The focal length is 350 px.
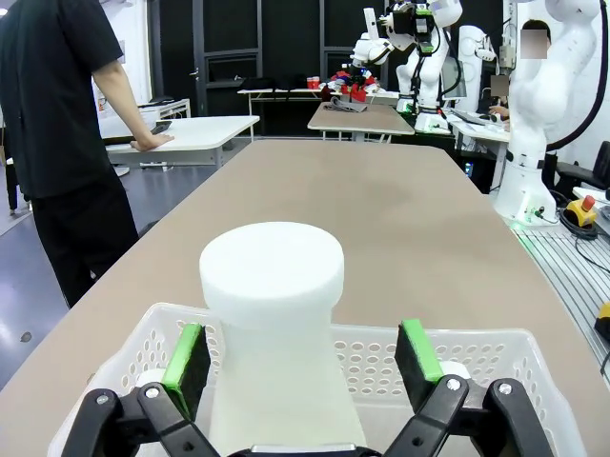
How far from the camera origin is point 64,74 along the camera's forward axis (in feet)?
2.248

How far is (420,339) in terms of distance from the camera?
0.416 feet

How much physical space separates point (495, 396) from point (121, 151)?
129.1 centimetres

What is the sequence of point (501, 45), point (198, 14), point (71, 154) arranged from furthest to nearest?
point (198, 14) > point (501, 45) > point (71, 154)

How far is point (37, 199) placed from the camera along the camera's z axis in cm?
81.9

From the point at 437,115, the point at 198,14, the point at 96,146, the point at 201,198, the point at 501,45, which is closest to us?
the point at 201,198

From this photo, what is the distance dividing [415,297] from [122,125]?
149.2cm

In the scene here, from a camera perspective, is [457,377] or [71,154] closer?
[457,377]

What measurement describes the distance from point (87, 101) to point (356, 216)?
0.798 metres

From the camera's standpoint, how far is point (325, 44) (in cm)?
435.0

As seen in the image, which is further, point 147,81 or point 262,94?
point 147,81

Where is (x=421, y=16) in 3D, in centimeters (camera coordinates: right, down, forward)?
(22.7, -42.2, 54.5)

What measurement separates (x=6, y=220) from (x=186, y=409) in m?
3.967

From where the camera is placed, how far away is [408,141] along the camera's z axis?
78.15 inches

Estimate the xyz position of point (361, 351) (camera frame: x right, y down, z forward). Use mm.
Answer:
(41, 82, 230)

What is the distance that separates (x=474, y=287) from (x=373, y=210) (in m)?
0.236

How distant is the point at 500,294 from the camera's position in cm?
36.6

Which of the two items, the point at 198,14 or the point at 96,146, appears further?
the point at 198,14

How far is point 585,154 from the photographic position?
8.880ft

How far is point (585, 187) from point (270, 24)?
14.588 ft

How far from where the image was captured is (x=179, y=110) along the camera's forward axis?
3.974 meters

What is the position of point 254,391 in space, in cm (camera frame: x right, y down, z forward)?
(-1.9, 5.9, 12.0)

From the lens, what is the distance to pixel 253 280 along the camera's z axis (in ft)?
0.342
